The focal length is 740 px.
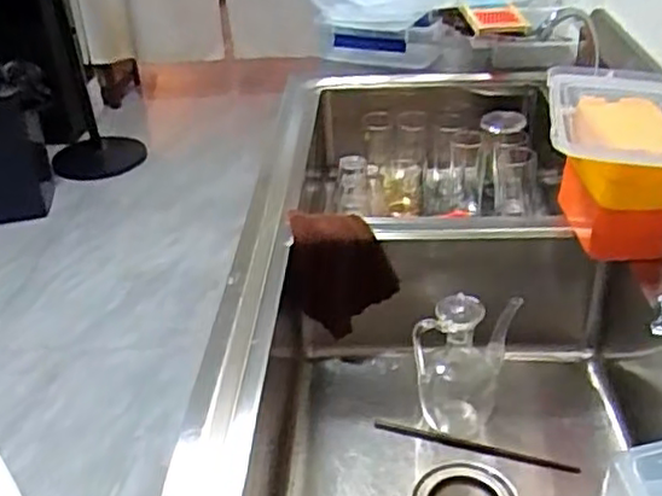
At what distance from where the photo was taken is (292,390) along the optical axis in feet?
3.111

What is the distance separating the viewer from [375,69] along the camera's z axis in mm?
1462

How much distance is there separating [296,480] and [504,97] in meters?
0.794

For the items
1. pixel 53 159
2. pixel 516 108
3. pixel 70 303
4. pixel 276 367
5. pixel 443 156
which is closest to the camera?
pixel 276 367

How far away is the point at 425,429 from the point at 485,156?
0.567m

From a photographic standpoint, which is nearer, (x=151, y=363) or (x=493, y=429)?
(x=493, y=429)

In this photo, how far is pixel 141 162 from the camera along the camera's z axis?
104.89 inches

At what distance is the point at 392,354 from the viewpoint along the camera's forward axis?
38.43 inches

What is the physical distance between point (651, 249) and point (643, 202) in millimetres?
78

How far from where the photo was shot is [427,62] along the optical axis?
1492 millimetres

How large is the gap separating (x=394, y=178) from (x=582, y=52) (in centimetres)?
39.4

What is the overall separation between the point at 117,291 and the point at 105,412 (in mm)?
496

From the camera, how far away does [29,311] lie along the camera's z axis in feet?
7.057

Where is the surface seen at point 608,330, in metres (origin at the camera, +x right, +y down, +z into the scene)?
(0.348, 0.103, 0.919)

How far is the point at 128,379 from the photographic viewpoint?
1765mm

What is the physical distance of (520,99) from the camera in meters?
1.317

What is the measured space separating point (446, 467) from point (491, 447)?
0.059 m

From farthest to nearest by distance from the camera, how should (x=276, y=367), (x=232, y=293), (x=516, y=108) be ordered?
(x=516, y=108) → (x=276, y=367) → (x=232, y=293)

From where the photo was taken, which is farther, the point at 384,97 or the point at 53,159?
the point at 53,159

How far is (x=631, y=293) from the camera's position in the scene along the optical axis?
85.6 centimetres

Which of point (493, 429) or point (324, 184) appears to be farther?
point (324, 184)

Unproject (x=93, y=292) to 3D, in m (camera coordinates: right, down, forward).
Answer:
(-0.684, 0.129, 2.168)

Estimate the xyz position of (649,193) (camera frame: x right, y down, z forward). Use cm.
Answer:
(33.8, -5.8, 77.4)
